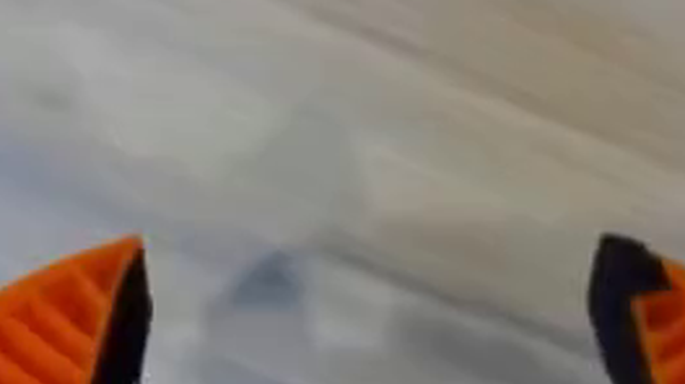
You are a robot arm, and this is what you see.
**Question:** What's the distance from my viewpoint to the surface at [48, 60]?
**Answer:** about 0.399 m

**Question:** How far are the surface at [40, 214] and the surface at [216, 250] from each other?
**Answer:** about 0.075 m

**Question:** please estimate depth for the surface at [330, 320]
**Answer:** about 0.398 m

**Question:** From where this photo was taken, how far away is the surface at [40, 214]?
**Answer:** about 0.396 m

**Question:** I'm wondering how far the surface at [48, 60] is from the surface at [429, 312].
**Answer:** about 0.191 m

**Question:** Less than 0.2 m from the camera: is that where the surface at [151, 185] is? Return a boolean.
**Answer:** false

